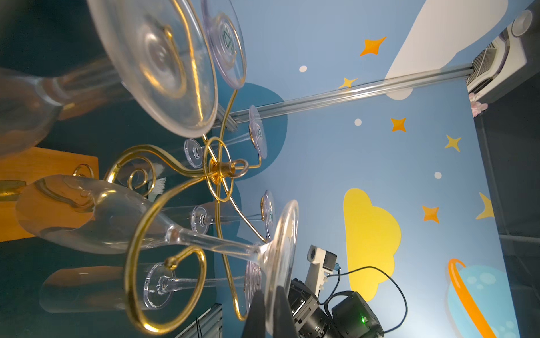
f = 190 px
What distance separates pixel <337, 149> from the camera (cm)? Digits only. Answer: 74.5
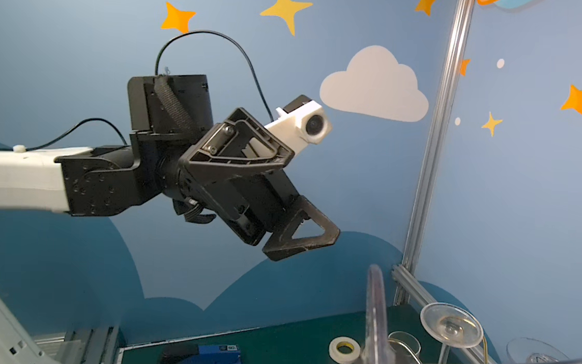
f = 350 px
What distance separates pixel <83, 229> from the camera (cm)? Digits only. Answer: 79.8
